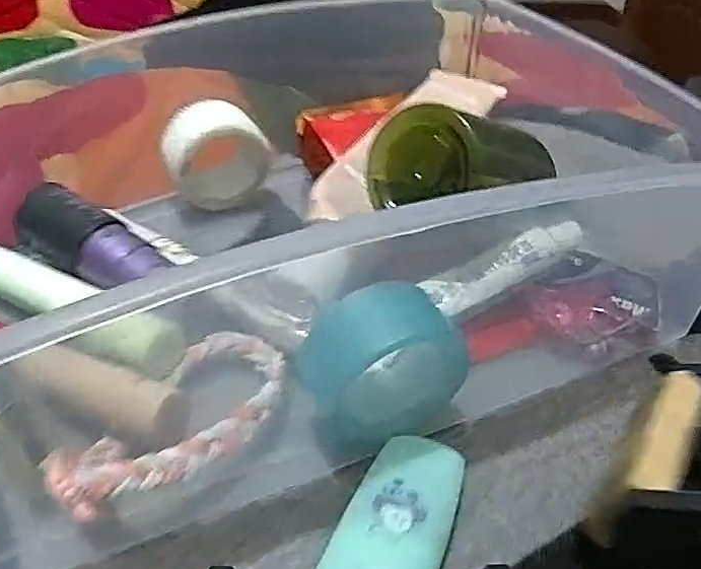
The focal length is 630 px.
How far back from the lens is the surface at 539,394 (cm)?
17cm
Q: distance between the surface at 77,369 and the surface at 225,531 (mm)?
64mm
